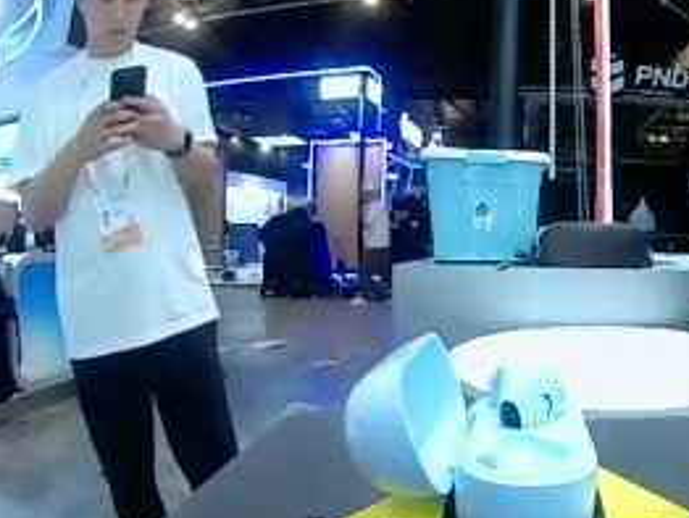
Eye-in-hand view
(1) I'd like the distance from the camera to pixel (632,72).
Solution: 176.5in
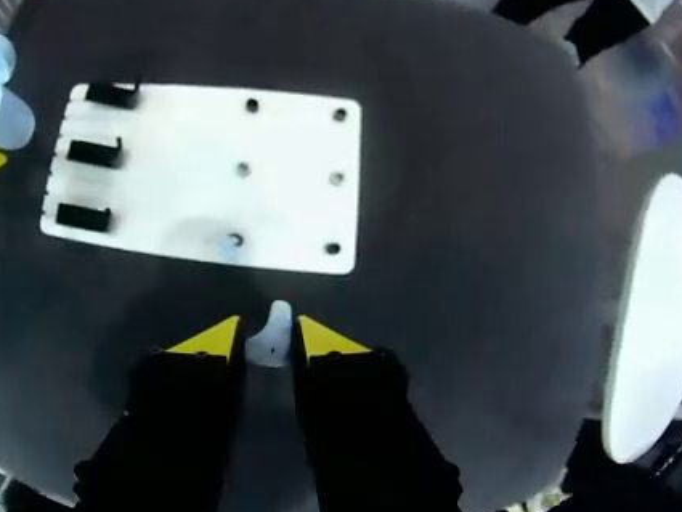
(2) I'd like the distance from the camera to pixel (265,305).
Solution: 10.9in
